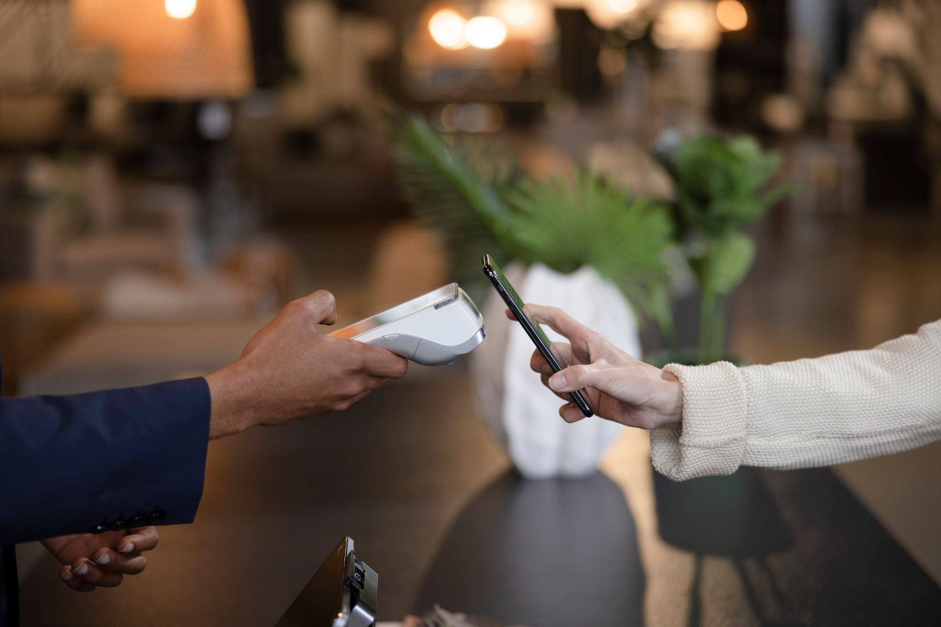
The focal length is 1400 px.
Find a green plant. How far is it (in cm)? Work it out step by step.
Location: (532, 216)
Opposite edges: (397, 163), (664, 267)
Size in the image = √((664 − 397)² + (267 − 163)²) = 287 px
Actual size ≈ 34.0 cm
Depth = focal length × actual size ÷ size in the image = 1400 × 34.0 ÷ 287 = 165.9 cm
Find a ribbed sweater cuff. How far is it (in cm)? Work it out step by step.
Location: (704, 424)
Opposite edges: (684, 479), (726, 362)
Size in the image = √((726 − 684)² + (479 − 362)²) = 124 px
Actual size ≈ 10.2 cm
Depth = focal length × actual size ÷ size in the image = 1400 × 10.2 ÷ 124 = 115.2 cm
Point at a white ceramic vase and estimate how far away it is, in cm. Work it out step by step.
Location: (525, 388)
Opposite edges: (530, 476), (559, 273)
Size in the image = √((559 − 530)² + (476 − 273)²) = 205 px
Actual size ≈ 22.8 cm
Depth = focal length × actual size ÷ size in the image = 1400 × 22.8 ÷ 205 = 155.7 cm
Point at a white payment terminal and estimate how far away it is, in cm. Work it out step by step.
Location: (424, 328)
Opposite edges: (332, 335), (482, 320)
Size in the image = √((482 − 332)² + (335 − 320)²) = 151 px
Actual size ≈ 11.8 cm
Depth = focal length × actual size ÷ size in the image = 1400 × 11.8 ÷ 151 = 109.4 cm
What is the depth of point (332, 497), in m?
1.508
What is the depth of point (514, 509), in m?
1.478
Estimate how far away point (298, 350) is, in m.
1.075
